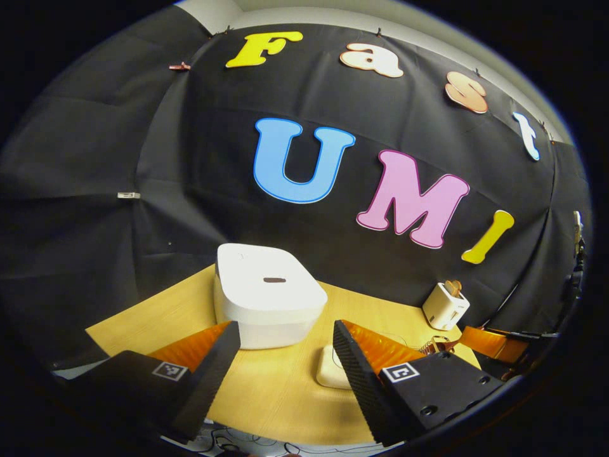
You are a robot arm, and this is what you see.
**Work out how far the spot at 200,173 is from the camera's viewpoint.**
The camera is 74.1 centimeters from the spot at 200,173.

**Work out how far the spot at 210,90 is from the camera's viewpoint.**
The camera is 59.0 centimeters from the spot at 210,90.

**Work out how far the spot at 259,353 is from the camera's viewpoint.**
The camera is 37.8 centimeters from the spot at 259,353.

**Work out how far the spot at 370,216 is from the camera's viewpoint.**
The camera is 66.8 centimeters from the spot at 370,216.

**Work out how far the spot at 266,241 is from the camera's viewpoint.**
The camera is 79.9 centimeters from the spot at 266,241.

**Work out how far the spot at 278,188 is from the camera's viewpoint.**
The camera is 69.6 centimeters from the spot at 278,188.

